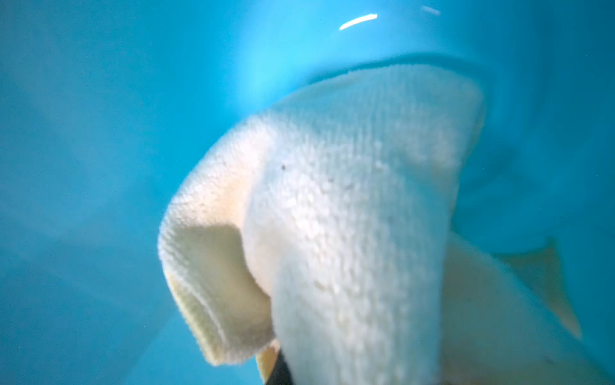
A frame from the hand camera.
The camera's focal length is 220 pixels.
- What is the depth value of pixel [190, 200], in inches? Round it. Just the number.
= 3
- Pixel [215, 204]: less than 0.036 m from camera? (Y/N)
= N
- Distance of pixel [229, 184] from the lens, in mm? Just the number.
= 84
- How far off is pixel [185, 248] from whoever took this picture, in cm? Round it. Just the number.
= 8
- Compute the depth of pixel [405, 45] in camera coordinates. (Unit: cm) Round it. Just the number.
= 8
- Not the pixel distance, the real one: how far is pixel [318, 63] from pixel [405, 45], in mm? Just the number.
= 35
